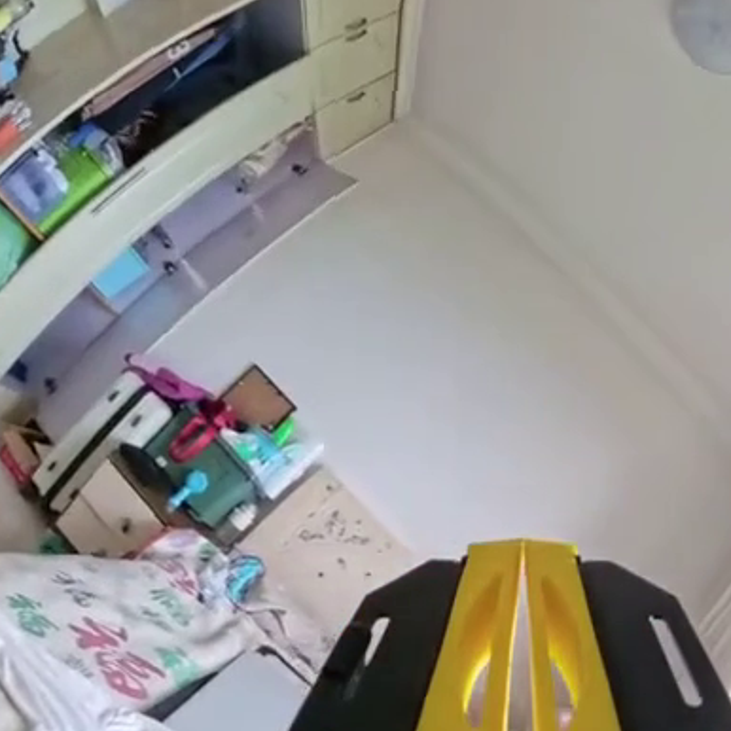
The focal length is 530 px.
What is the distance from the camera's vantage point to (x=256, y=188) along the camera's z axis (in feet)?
13.380

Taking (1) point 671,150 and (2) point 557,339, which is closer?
(1) point 671,150

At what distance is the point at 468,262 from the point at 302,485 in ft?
6.297

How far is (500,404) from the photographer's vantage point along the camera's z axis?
134.75 inches

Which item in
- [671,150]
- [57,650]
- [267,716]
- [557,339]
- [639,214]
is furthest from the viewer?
[557,339]

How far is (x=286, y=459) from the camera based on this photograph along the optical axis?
3.247 meters

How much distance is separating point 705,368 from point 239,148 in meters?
3.412

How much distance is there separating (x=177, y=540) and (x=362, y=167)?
117.90 inches

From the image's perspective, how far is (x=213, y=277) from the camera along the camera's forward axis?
387.0cm

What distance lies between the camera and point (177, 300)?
12.542 ft

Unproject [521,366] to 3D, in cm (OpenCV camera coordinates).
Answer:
(103.8, -1.7, 352.0)

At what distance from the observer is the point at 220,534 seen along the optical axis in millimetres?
2926

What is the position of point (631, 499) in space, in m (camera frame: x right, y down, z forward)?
(1.760, 0.835, 3.149)

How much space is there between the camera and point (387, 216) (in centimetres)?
398.3

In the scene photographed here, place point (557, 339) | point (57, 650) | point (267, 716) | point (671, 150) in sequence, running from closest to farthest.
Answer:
point (57, 650) < point (267, 716) < point (671, 150) < point (557, 339)

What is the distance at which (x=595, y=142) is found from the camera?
2940 millimetres

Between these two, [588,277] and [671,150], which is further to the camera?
[588,277]

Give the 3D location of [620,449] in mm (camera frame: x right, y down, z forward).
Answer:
(1705, 514, 3279)

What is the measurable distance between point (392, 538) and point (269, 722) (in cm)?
175.7

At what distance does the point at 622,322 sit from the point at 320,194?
7.892 ft

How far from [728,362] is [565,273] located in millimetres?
1347

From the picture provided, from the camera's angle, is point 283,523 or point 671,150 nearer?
point 671,150

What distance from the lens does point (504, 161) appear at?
3.736 metres
